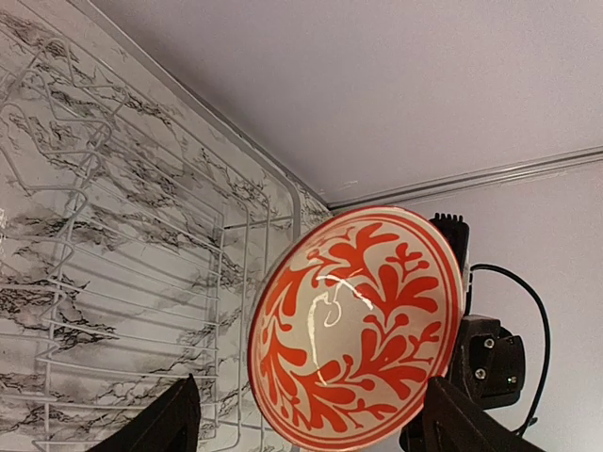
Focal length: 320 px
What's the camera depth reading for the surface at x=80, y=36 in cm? 23.4 cm
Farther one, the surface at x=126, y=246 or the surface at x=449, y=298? The surface at x=126, y=246
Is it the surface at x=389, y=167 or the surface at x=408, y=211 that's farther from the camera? The surface at x=389, y=167
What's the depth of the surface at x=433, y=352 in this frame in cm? 15.5 cm
